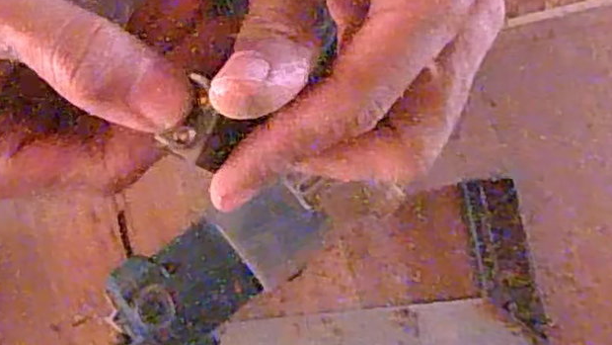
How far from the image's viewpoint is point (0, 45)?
0.160 m

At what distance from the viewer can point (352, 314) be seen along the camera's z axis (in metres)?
0.533

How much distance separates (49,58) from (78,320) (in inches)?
14.89

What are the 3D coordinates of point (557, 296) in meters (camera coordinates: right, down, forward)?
(0.180, 0.090, 0.559)

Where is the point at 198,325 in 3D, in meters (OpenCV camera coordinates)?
(-0.072, 0.101, 0.452)

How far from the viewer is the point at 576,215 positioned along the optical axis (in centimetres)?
57.8

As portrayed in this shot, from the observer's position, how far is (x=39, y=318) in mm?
489

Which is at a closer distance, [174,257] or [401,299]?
[174,257]

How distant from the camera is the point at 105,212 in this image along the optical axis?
0.511 metres

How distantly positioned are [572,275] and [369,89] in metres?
0.438

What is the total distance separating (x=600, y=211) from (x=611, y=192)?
1.9 cm

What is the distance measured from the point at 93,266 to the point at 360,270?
20.3cm

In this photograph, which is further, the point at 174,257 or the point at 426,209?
the point at 426,209

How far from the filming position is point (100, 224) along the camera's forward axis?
20.08 inches

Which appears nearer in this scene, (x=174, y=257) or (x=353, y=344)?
(x=174, y=257)

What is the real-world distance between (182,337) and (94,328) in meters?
0.092

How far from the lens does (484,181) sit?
562 mm

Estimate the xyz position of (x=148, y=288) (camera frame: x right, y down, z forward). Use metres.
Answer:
(-0.102, 0.075, 0.435)

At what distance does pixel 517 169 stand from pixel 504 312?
0.109 m

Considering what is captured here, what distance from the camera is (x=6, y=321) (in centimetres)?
48.1

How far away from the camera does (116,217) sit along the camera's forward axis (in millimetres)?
513
